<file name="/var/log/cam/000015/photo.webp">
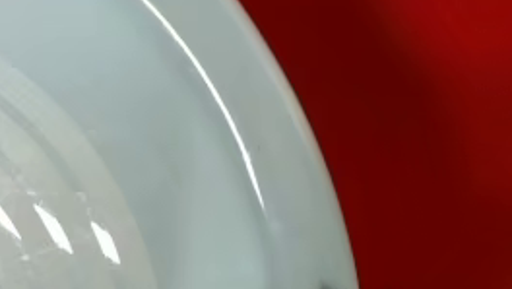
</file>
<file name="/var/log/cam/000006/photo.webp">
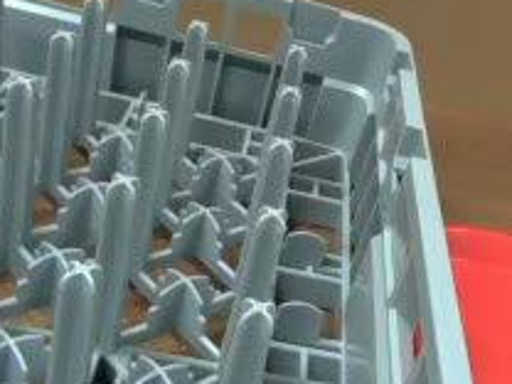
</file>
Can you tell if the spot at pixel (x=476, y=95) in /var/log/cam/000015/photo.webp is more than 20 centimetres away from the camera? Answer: no
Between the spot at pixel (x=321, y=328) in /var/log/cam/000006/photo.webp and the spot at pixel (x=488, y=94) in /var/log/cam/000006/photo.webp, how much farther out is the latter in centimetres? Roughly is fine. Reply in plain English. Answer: Subtracting the depth of the spot at pixel (x=321, y=328) in /var/log/cam/000006/photo.webp from that of the spot at pixel (x=488, y=94) in /var/log/cam/000006/photo.webp gives 29 centimetres.
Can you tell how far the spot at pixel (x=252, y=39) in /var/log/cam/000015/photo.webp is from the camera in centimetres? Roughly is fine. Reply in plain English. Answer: The spot at pixel (x=252, y=39) in /var/log/cam/000015/photo.webp has a depth from the camera of 10 centimetres.
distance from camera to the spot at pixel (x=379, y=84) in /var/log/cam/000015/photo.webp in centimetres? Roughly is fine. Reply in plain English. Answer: In camera coordinates, the spot at pixel (x=379, y=84) in /var/log/cam/000015/photo.webp has a depth of 10 centimetres.
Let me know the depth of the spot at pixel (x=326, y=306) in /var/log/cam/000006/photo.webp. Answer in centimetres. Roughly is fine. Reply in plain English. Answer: The z-distance from the camera to the spot at pixel (x=326, y=306) in /var/log/cam/000006/photo.webp is 39 centimetres.
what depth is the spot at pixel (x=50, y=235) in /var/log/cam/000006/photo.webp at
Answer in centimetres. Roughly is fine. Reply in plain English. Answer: The spot at pixel (x=50, y=235) in /var/log/cam/000006/photo.webp appears at a camera distance of 37 centimetres.
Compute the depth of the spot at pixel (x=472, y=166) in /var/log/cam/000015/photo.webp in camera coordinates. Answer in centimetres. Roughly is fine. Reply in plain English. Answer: The distance between the camera and the spot at pixel (x=472, y=166) in /var/log/cam/000015/photo.webp comes out to 10 centimetres.
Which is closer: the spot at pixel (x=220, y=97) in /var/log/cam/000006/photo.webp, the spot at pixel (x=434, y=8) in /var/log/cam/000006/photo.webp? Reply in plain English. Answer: Of the spot at pixel (x=220, y=97) in /var/log/cam/000006/photo.webp and the spot at pixel (x=434, y=8) in /var/log/cam/000006/photo.webp, nearest the camera position is the spot at pixel (x=220, y=97) in /var/log/cam/000006/photo.webp.
